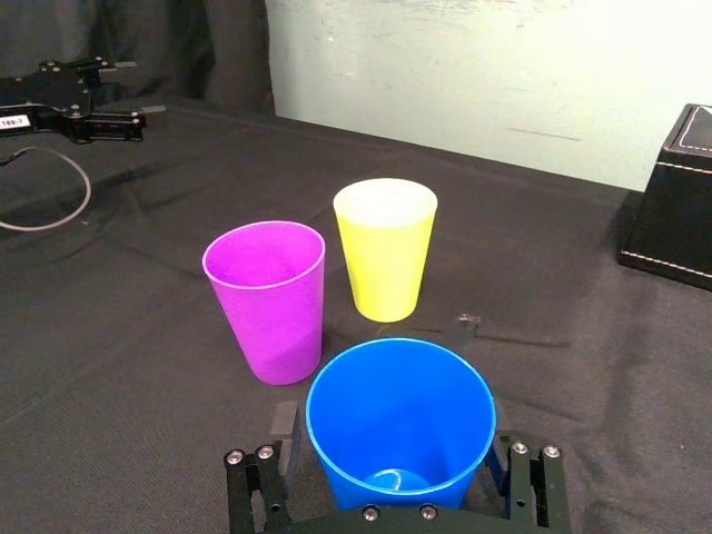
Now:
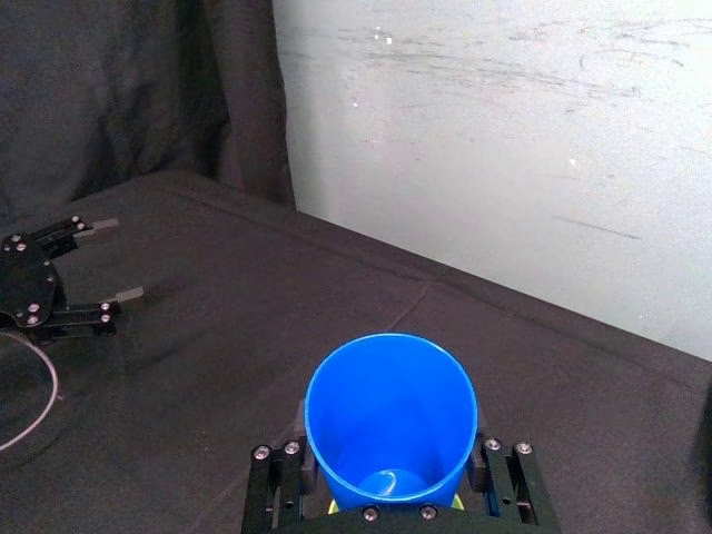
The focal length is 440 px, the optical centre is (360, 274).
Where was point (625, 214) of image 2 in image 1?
[568, 118]
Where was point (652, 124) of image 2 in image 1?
[587, 31]
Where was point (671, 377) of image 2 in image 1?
[596, 197]
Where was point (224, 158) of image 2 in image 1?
[208, 87]
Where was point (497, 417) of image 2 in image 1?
[459, 220]
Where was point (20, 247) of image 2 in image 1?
[55, 69]
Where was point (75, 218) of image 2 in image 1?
[98, 58]
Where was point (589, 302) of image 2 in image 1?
hidden
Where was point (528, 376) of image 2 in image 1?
[484, 199]
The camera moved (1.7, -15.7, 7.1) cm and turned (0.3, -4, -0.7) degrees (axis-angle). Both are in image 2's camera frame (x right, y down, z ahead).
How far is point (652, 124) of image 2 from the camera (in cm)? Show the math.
Match in image 1: (587, 31)
Lens distortion: small
Corrected for the turn = (587, 31) rotated by (-0.3, 4, 0.7) degrees = (630, 27)
Parallax in y = 27 - 124 = -97 px
Pixels from centre = 27 - 274 = -247 px
Depth = (focal length * move down - pixels from centre * move ahead) / parallax = (440 * (-15.7) - (-247) * 7.1) / (-97) = (-6908 - (-1753.7)) / (-97) = -5154.3 / (-97) = 53.1 cm
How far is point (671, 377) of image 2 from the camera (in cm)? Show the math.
Match in image 1: (596, 197)
Lens distortion: small
Corrected for the turn = (596, 197) rotated by (-0.3, 4, 0.7) degrees = (638, 199)
Parallax in y = 199 - 377 = -178 px
Pixels from centre = 199 - 274 = -75 px
Depth = (focal length * move down - pixels from centre * move ahead) / parallax = (440 * (-15.7) - (-75) * 7.1) / (-178) = (-6908 - (-532.5)) / (-178) = -6375.5 / (-178) = 35.8 cm
